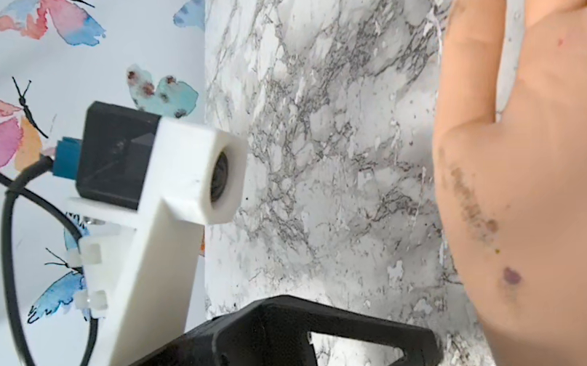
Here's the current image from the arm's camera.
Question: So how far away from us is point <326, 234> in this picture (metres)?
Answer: 0.329 metres.

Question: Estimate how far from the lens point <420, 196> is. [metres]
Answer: 0.229 metres.

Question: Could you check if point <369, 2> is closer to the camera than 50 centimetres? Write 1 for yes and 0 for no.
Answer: 1

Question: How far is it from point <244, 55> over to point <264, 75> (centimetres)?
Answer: 7.7 centimetres.

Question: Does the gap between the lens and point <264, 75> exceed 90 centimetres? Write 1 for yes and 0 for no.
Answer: 0

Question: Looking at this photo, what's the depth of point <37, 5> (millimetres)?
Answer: 727 millimetres.

